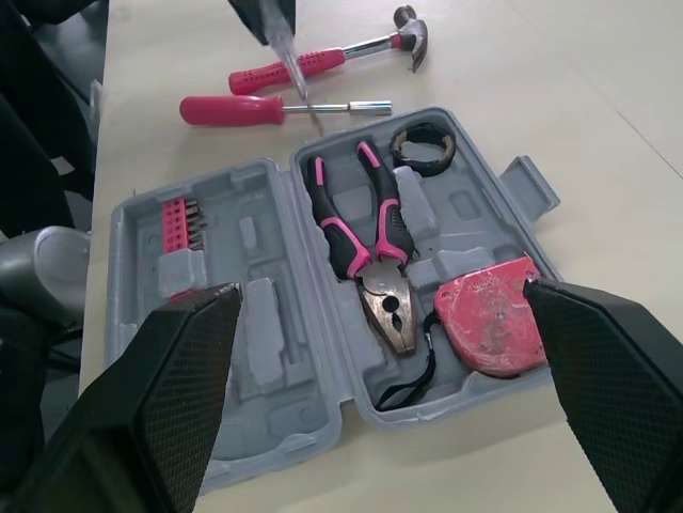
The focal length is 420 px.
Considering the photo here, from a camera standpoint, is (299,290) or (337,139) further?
(337,139)

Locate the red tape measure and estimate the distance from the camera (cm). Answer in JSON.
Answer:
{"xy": [491, 321], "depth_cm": 20.7}

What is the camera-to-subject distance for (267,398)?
219 mm

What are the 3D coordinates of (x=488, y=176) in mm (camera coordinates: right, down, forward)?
(91, -50, 261)

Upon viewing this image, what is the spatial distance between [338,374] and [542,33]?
1.223ft

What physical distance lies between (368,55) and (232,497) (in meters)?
0.375

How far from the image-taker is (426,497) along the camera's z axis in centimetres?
20.0

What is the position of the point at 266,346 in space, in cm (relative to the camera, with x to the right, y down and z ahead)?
(-4.0, 4.7, 22.2)

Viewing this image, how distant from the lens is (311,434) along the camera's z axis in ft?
0.637

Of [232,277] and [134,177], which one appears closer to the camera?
[232,277]

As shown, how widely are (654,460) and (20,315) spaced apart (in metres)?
0.440

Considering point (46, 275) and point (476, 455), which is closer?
point (476, 455)

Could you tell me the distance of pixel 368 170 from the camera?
0.281 meters

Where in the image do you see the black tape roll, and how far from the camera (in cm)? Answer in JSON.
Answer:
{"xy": [423, 143], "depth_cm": 29.5}

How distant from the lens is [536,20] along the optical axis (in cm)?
40.0

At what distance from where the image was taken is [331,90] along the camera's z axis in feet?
1.239

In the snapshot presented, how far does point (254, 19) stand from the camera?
0.239 meters

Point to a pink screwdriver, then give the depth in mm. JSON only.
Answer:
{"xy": [245, 110], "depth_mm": 345}

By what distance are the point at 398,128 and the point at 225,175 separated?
0.125m

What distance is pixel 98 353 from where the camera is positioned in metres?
0.265

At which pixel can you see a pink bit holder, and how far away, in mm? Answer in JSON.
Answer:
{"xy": [183, 226], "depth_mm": 274}

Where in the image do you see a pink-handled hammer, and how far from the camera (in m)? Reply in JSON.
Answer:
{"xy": [320, 60], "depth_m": 0.374}
